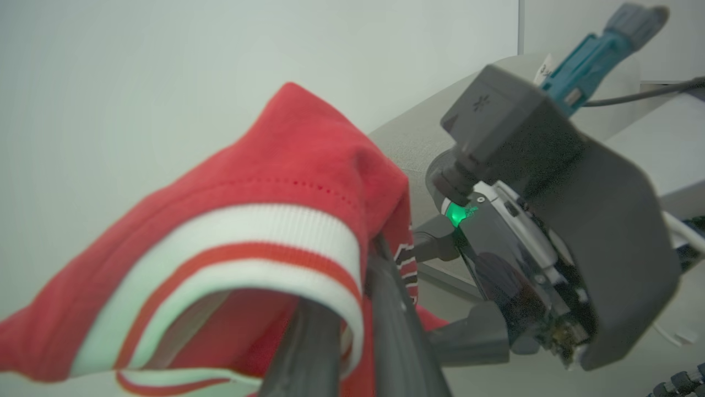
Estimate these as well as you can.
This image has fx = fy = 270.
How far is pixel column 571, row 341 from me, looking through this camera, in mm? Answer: Maybe 105 millimetres.
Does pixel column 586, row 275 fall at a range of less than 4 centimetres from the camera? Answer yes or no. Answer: no
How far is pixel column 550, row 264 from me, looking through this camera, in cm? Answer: Maybe 11.0 centimetres.
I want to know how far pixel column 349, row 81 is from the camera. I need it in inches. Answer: 28.5 inches or so.
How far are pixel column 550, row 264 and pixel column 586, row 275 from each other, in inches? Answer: Approximately 0.7 inches.
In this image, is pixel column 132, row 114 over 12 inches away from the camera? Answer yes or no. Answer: yes
